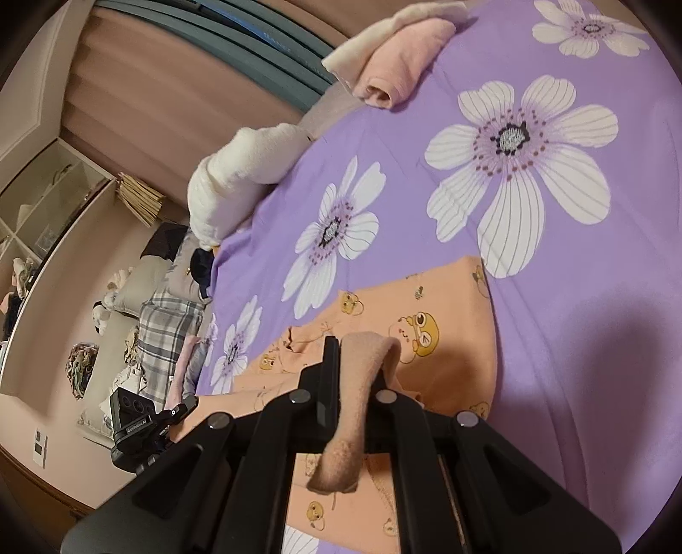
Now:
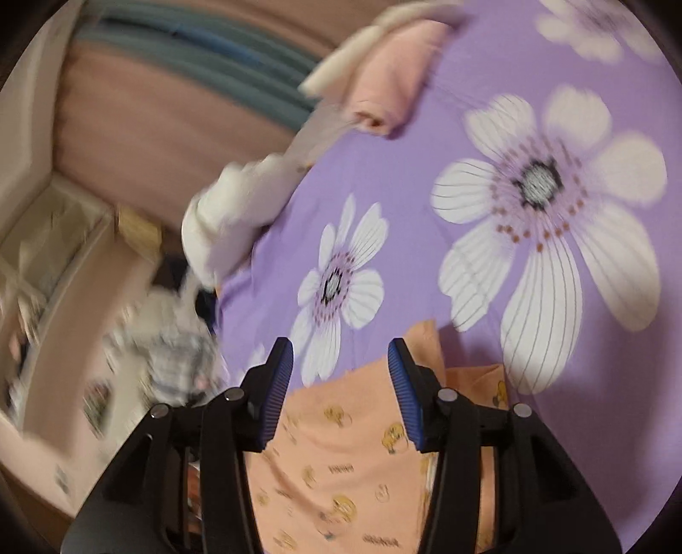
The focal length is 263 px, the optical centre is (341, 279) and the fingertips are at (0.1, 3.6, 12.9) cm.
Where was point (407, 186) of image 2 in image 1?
[405, 147]
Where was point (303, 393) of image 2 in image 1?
[293, 326]
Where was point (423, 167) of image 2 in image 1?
[420, 132]
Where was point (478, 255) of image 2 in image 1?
[460, 188]
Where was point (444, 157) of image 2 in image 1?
[438, 124]
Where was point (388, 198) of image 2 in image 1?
[387, 157]
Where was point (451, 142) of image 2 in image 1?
[445, 113]
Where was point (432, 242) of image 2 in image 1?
[422, 184]
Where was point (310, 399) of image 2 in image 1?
[300, 328]
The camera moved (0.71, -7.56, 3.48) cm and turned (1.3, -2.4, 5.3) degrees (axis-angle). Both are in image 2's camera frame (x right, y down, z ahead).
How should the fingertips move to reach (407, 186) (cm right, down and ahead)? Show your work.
Match in image 1: (405, 147)
Lens distortion: too large to triangulate
Depth by eye ≈ 29.8 cm
Right of the camera ≈ 8.0 cm
Down from the camera ≈ -11.3 cm
From the fingertips = (right, down, depth) - fingertips = (8.0, -11.3, 29.8) - (0.1, 3.6, 12.9) = (7.9, -14.9, 16.9) cm
Between the fingers? no
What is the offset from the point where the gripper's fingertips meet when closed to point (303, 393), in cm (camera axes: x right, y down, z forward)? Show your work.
Match in image 1: (293, 326)
Lens distortion: too large to triangulate
Depth by eye ≈ 30.2 cm
Right of the camera ≈ -4.8 cm
Down from the camera ≈ 14.3 cm
From the fingertips = (right, down, depth) - fingertips = (-4.8, 14.3, 30.2) - (0.1, 3.6, 12.9) = (-4.9, 10.7, 17.3) cm
Between the fingers? no
